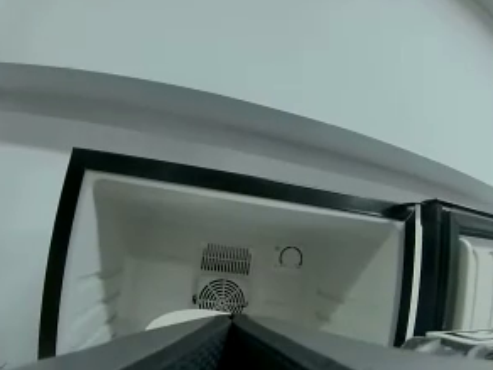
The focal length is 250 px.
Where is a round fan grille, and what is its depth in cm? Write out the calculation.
Pixel: (218, 294)
Opposite edges: (199, 291), (246, 299)
Size in pixels = sqrt((246 - 199)**2 + (299 - 291)**2) = 48 px
Physical size ~ 8.4 cm
Distance from the camera = focal length * physical size / size in pixels = 250 * 8.4 / 48 = 43.8 cm
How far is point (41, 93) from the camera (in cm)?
55.8
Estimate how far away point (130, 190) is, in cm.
26.0
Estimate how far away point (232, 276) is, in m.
0.440
